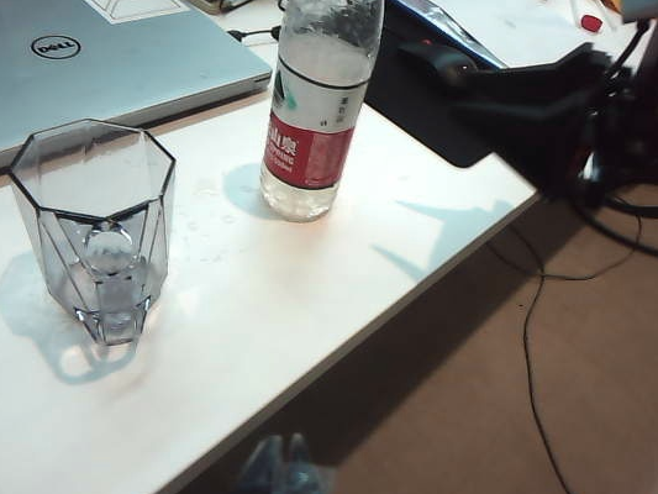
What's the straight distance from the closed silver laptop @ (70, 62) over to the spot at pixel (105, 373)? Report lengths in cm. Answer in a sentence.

The vector from the closed silver laptop @ (70, 62) to the spot at pixel (105, 373) has a length of 29.5 centimetres.

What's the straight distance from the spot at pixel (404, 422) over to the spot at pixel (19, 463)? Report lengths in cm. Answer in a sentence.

The vector from the spot at pixel (404, 422) to the spot at pixel (19, 463) has a length of 101.7 centimetres.

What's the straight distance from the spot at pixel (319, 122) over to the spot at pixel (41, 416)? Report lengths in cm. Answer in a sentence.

The vector from the spot at pixel (319, 122) to the spot at pixel (41, 416) has a length of 23.5 centimetres.

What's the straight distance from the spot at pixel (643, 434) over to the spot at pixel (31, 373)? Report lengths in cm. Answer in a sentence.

The vector from the spot at pixel (643, 434) to the spot at pixel (31, 373) has a length of 140.5 centimetres.

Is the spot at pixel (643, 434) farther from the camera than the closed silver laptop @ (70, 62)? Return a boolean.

True

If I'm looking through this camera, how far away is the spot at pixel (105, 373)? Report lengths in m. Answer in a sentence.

The distance from the camera to the spot at pixel (105, 373) is 0.330 metres.

